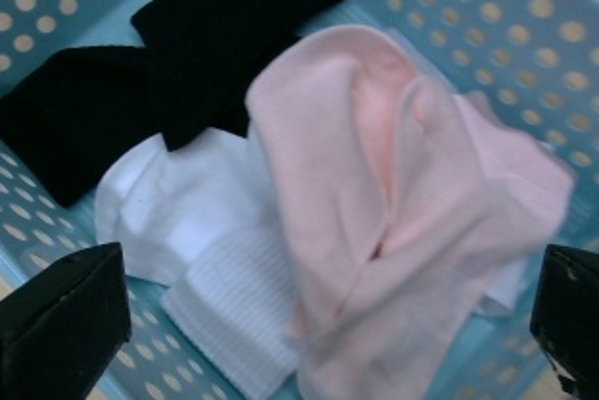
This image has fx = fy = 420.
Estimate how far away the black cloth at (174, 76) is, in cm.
21.9
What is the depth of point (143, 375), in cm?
13.9
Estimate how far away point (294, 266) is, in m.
0.162
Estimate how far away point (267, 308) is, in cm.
19.5
